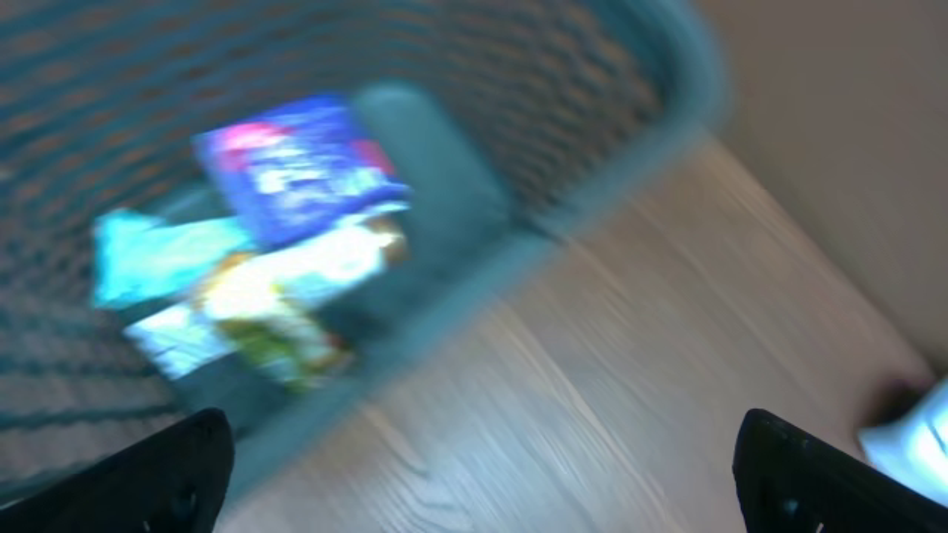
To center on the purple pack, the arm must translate left.
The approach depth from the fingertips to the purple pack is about 331 mm.
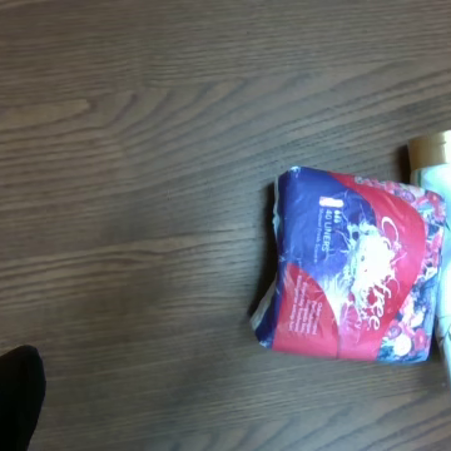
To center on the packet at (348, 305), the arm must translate right.
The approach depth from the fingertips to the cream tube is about 229 mm.
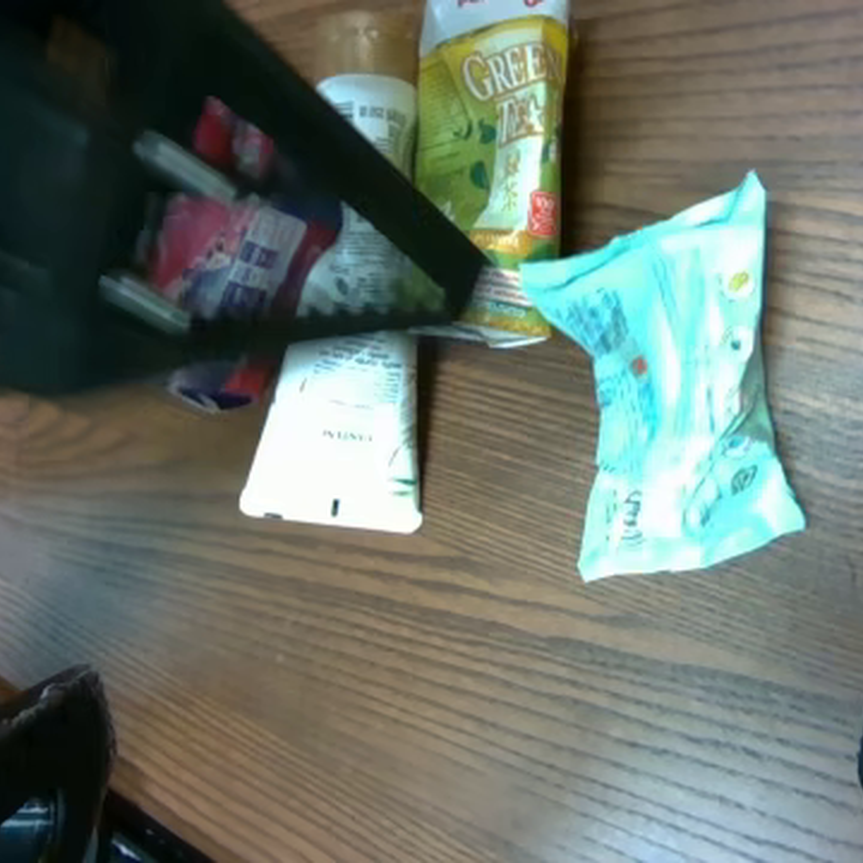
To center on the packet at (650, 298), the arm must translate right.
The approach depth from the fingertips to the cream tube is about 220 mm.
